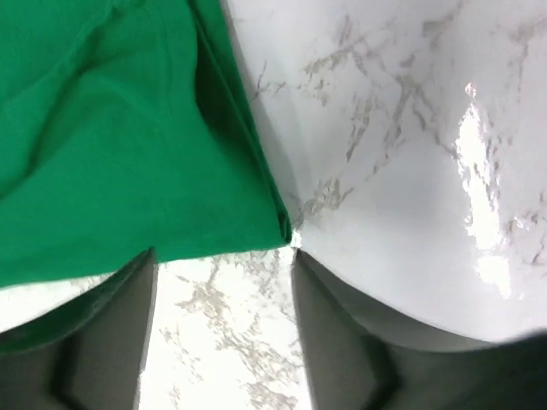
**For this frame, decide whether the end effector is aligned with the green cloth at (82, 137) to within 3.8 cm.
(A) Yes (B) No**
(B)

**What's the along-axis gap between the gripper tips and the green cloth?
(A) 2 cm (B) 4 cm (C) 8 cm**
(C)

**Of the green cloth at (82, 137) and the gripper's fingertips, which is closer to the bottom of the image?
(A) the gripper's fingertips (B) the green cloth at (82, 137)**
(A)

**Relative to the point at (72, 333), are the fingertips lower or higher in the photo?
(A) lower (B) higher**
(B)

